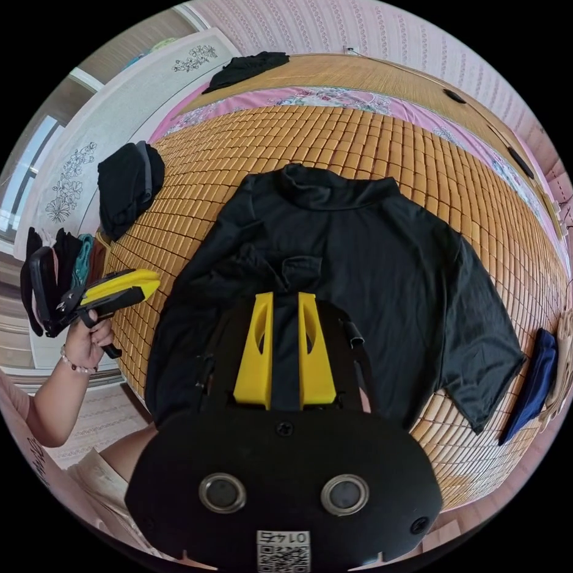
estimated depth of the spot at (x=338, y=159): 293mm
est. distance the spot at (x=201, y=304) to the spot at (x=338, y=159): 404mm
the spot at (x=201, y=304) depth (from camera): 296mm
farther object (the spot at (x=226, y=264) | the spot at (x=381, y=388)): The spot at (x=226, y=264)
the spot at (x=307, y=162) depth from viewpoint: 308mm
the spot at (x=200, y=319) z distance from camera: 291mm
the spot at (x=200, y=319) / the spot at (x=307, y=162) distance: 386mm
